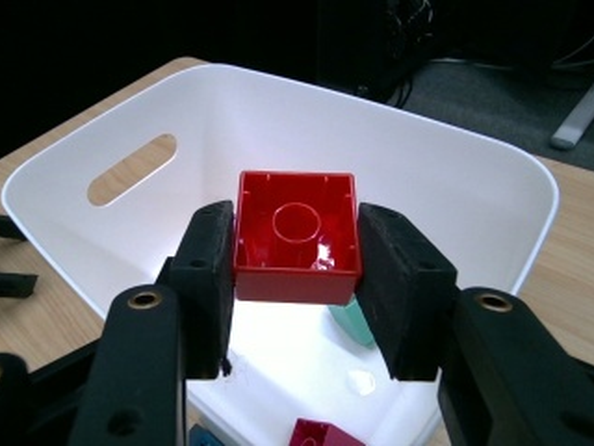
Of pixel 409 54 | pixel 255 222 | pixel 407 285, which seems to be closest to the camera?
pixel 407 285

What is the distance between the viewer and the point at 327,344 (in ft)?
0.966

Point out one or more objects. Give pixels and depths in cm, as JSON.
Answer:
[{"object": "red block", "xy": [297, 235], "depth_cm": 11.0}]

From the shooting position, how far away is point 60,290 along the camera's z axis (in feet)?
1.153

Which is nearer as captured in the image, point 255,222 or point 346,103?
point 255,222

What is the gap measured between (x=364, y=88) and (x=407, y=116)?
146.5 centimetres

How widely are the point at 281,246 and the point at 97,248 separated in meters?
0.243

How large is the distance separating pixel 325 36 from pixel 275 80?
121.4cm

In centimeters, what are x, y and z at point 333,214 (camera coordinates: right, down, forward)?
(1.0, -0.2, 11.7)

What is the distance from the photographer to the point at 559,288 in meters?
0.317

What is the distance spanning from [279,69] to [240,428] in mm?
1275

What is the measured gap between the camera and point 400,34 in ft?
5.372

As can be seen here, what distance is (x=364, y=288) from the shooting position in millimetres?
99

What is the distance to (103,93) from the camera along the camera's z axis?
915 mm

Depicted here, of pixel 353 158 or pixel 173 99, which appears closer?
pixel 353 158

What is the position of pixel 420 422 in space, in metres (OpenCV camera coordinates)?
(0.075, 0.123, 0.254)

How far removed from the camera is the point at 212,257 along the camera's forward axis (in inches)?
3.07

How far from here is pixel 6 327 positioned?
0.329 m
